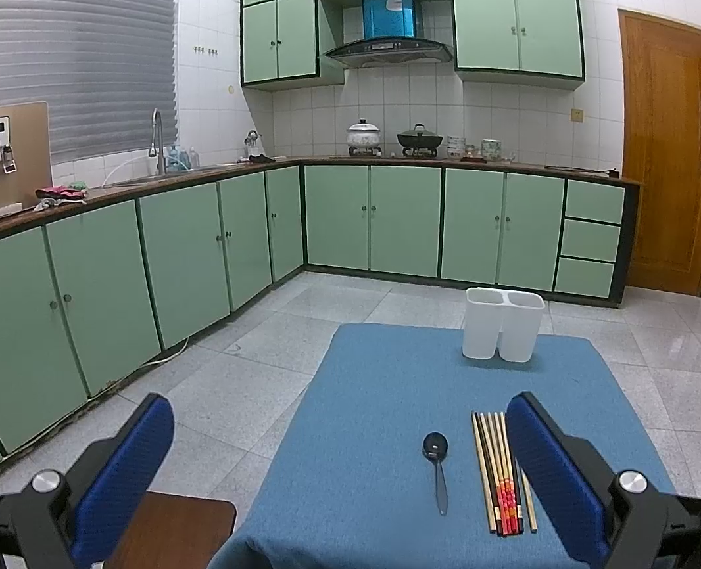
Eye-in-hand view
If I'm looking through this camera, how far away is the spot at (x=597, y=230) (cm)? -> 205.2cm
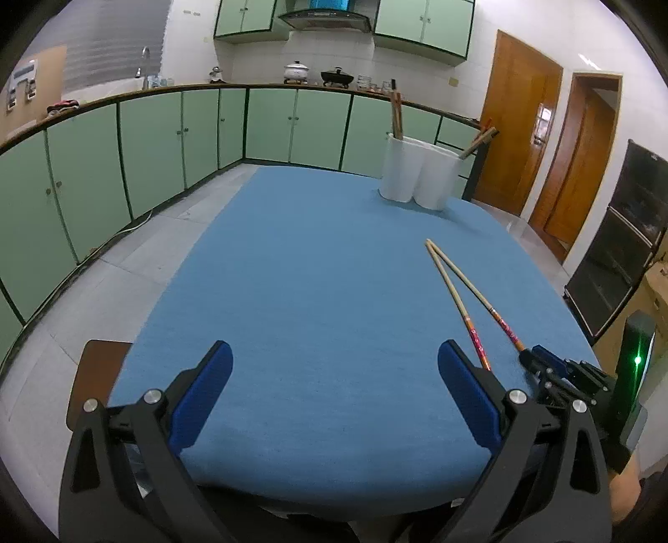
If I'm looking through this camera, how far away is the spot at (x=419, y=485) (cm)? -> 12.2cm
